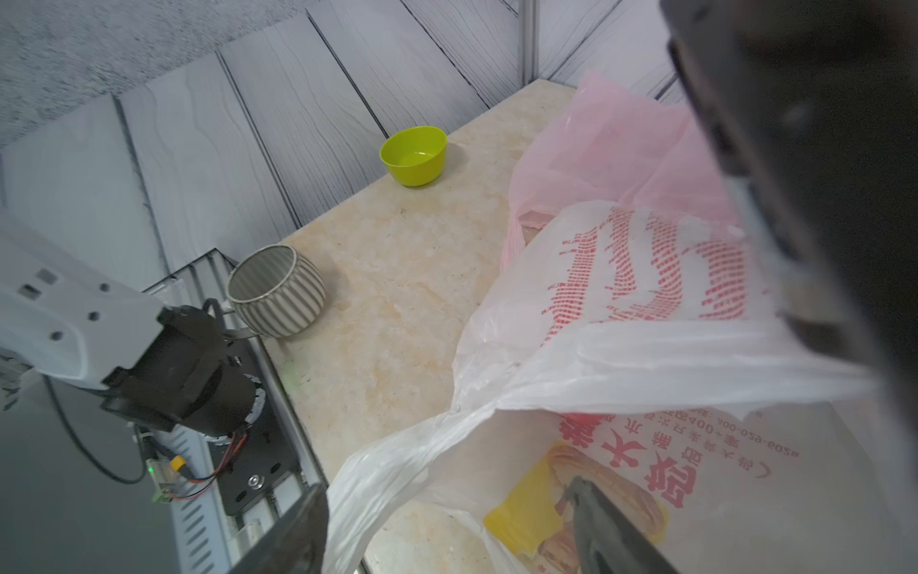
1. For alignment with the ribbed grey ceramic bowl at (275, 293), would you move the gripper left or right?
left
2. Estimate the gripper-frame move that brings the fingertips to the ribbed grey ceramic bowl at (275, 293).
19.7 cm left, 6.0 cm down and 25.5 cm forward
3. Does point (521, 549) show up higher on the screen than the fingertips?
no
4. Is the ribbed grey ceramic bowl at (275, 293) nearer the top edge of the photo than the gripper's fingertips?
yes
